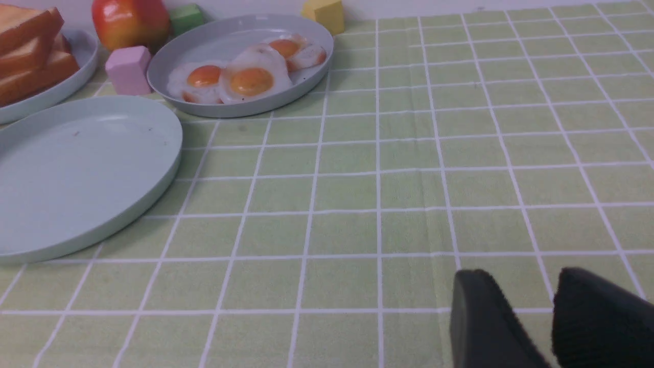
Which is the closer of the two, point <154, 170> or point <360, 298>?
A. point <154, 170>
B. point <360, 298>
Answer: B.
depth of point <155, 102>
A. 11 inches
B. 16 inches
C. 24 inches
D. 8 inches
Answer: B.
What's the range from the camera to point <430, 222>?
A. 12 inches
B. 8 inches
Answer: A.
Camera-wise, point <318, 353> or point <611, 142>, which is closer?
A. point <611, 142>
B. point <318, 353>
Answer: B.
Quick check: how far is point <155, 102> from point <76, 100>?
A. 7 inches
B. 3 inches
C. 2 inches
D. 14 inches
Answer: B.
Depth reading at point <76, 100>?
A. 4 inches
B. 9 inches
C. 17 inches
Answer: C.
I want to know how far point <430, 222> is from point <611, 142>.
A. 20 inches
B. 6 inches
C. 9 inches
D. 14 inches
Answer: B.
